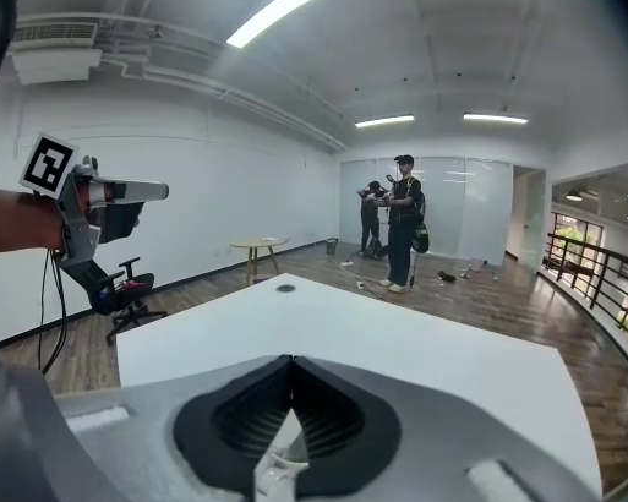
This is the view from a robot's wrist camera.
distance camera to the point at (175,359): 0.24 metres
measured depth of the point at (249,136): 2.63 metres
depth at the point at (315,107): 3.31 metres
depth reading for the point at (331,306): 0.46 metres
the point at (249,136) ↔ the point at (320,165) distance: 1.95 metres
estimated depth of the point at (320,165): 4.20 metres
